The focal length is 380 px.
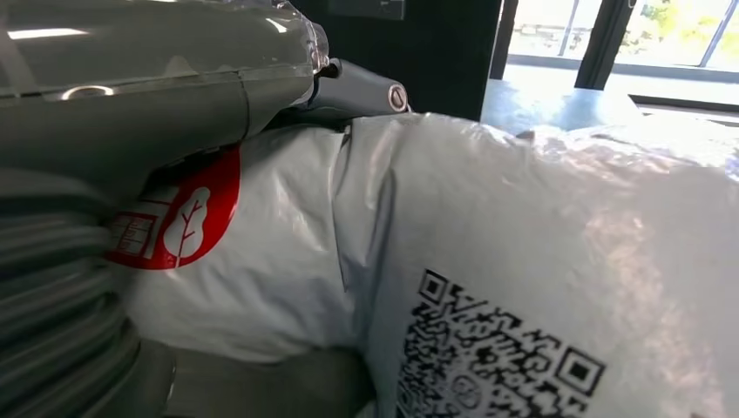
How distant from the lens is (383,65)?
0.237 metres
